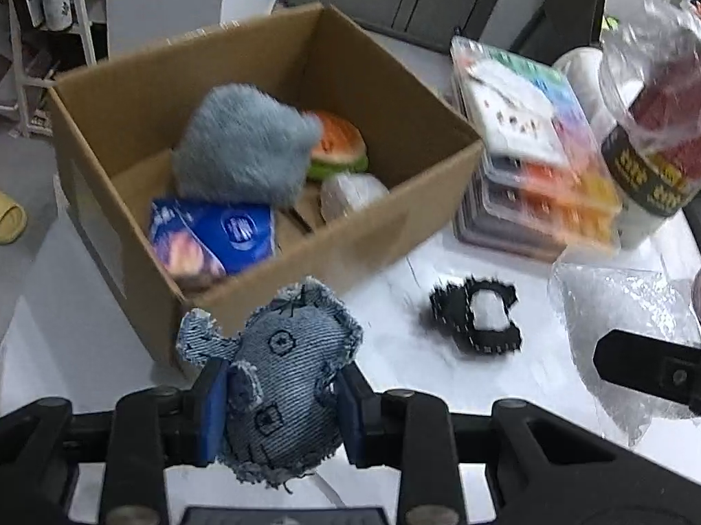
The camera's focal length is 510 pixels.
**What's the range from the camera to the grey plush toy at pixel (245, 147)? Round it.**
0.27 meters

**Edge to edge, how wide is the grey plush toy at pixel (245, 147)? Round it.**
0.07 meters

